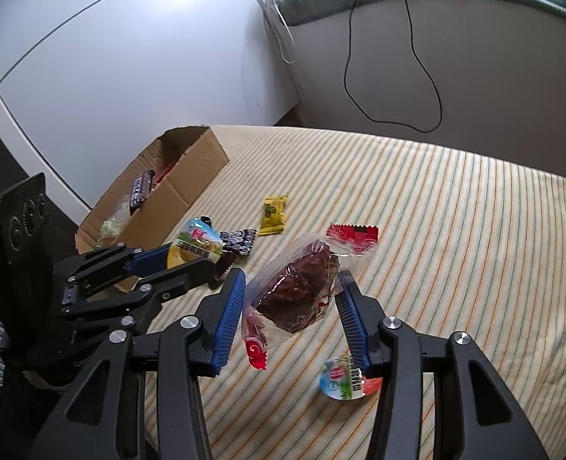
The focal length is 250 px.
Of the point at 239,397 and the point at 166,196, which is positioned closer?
the point at 239,397

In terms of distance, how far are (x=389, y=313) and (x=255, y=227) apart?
155 mm

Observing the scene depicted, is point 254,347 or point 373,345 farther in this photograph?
point 254,347

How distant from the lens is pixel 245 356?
175 mm

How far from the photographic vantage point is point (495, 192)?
165 mm

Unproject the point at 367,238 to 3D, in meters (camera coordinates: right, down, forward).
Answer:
(0.043, 0.005, 0.122)

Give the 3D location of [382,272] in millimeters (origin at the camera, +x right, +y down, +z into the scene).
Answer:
(76, 34, 178)

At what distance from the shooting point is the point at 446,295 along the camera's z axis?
0.15 metres

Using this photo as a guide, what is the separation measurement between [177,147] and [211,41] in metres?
0.26

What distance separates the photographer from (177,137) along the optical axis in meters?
0.39

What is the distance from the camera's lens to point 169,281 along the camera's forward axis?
0.442 feet

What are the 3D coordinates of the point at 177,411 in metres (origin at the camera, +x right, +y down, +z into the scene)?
(-0.024, 0.042, 0.042)

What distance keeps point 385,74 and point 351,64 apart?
8.3 cm

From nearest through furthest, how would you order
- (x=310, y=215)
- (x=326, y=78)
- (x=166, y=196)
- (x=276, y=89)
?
(x=310, y=215), (x=166, y=196), (x=326, y=78), (x=276, y=89)

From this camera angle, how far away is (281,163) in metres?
0.30

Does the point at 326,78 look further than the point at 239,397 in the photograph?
Yes

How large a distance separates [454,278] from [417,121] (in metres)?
0.48

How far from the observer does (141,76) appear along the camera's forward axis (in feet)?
1.12

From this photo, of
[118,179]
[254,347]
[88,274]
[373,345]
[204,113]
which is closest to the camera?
[373,345]

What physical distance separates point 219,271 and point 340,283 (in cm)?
15.1

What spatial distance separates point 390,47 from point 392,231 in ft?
1.43

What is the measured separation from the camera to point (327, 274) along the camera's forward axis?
0.307 ft

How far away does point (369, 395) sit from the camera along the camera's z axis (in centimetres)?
12.8
